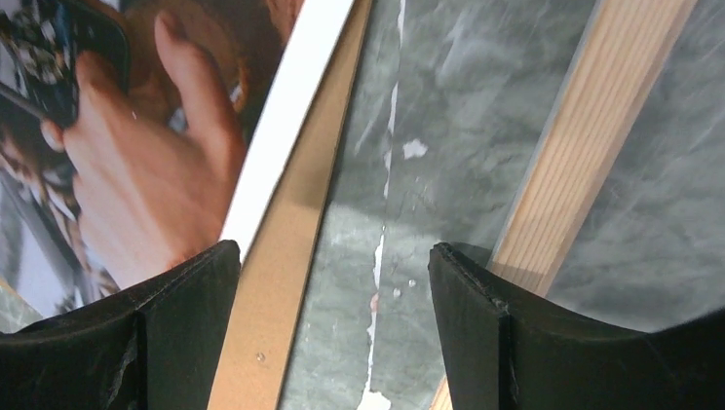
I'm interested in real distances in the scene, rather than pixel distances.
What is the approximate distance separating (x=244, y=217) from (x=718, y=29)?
170mm

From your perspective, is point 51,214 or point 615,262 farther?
point 51,214

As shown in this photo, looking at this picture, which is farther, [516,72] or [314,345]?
[314,345]

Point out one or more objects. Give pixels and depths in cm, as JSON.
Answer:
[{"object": "backing board", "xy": [299, 229], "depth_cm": 17.7}]

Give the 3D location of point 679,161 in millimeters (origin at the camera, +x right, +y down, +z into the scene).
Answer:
(87, -12, 118)

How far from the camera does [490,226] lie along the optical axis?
0.479 feet

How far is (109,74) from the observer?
19.0cm

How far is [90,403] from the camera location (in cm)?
6.4

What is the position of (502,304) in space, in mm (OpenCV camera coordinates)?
(29, 20, 88)

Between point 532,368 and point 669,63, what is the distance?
9.3 cm

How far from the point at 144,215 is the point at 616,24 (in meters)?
0.216

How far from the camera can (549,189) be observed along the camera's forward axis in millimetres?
133

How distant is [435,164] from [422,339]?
76mm

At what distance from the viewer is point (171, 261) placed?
8.71 inches

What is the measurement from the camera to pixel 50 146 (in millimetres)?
230

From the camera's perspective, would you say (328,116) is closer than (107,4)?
Yes

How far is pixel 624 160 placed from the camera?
12.3cm

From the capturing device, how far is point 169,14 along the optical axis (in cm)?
16.4
